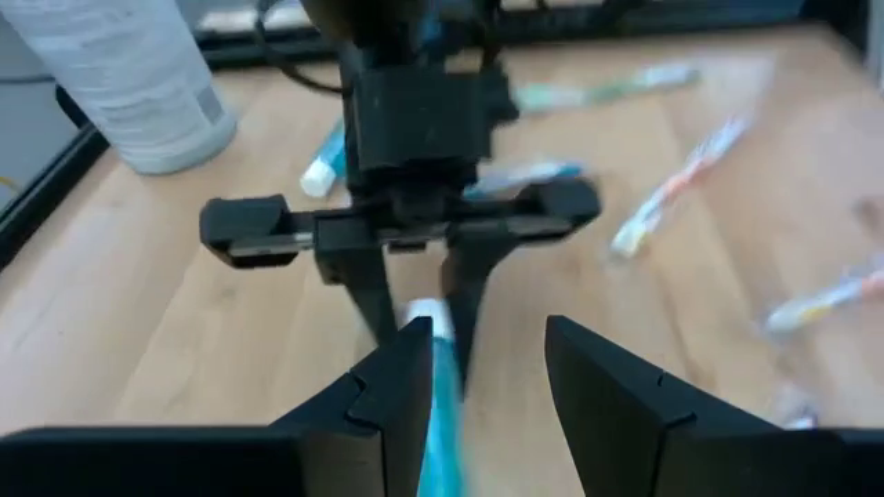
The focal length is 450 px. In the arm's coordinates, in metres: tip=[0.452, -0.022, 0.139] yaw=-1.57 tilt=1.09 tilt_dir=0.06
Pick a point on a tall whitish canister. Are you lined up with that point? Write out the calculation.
Tall whitish canister: pixel (115, 46)
Spot straight below the gripper: (499, 488)
Offset right in the picture ≈ -0.255 m
Offset up in the picture ≈ 0.266 m
Picture right, in the arm's axes = (cos(yaw), sin(yaw)) = (cos(-1.57), sin(-1.57)) = (0.001, -1.000)
Picture up, in the arm's axes = (-sin(yaw), cos(yaw)) = (1.000, 0.001)
Move = offset right · picture right + offset up · picture up = -0.255 · (0.001, -1.000) + 0.266 · (1.000, 0.001) = (0.266, 0.255) m
Target = tip + move = (0.452, -0.022) + (0.266, 0.255) = (0.718, 0.233) m
Length of the move = √(0.266² + 0.255²) = 0.368 m
Lined up (within 0.02 m)? 0.368 ≥ 0.02, so no
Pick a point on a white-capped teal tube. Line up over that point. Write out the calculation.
White-capped teal tube: pixel (326, 170)
Spot straight below the gripper: (499, 488)
Offset right in the picture ≈ -0.119 m
Offset up in the picture ≈ 0.226 m
Picture right, in the arm's axes = (cos(yaw), sin(yaw)) = (cos(-1.57), sin(-1.57)) = (0.001, -1.000)
Picture up, in the arm's axes = (-sin(yaw), cos(yaw)) = (1.000, 0.001)
Move = offset right · picture right + offset up · picture up = -0.119 · (0.001, -1.000) + 0.226 · (1.000, 0.001) = (0.226, 0.119) m
Target = tip + move = (0.452, -0.022) + (0.226, 0.119) = (0.678, 0.097) m
Length of the move = √(0.226² + 0.119²) = 0.255 m
Already lined up (within 0.02 m)? 0.255 ≥ 0.02, so no
